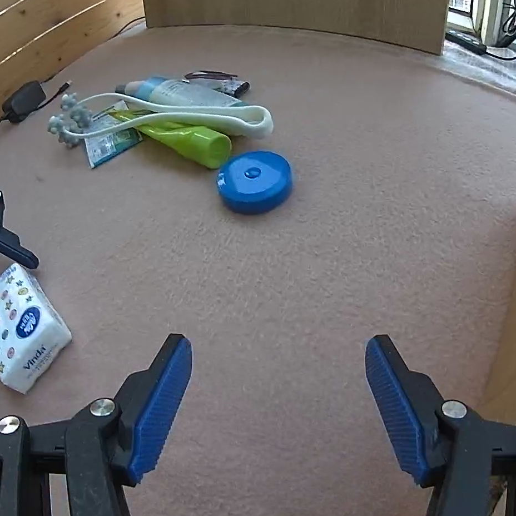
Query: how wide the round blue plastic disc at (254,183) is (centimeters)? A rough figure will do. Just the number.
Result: 5
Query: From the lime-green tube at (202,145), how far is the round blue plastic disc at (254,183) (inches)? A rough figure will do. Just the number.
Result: 2
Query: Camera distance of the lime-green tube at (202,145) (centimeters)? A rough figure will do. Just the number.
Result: 24
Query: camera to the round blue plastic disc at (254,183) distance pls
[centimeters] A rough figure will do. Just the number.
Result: 22
